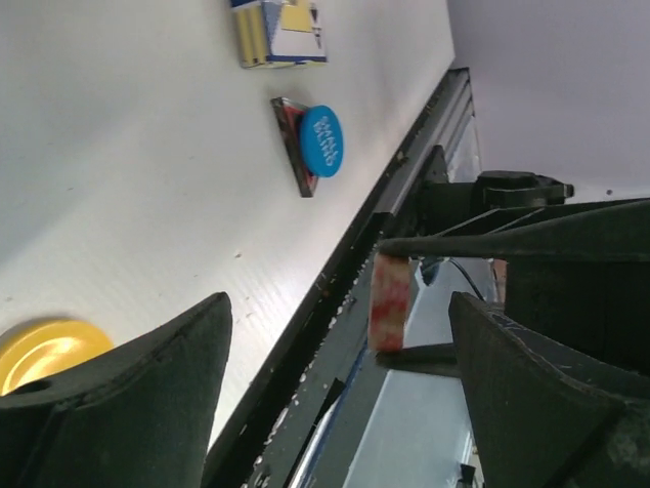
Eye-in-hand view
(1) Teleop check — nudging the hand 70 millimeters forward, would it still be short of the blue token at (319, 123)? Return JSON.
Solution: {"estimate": true}
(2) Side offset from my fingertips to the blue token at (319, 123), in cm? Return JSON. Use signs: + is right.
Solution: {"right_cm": -1.5}
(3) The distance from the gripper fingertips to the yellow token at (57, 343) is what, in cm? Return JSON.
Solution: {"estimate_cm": 11.1}
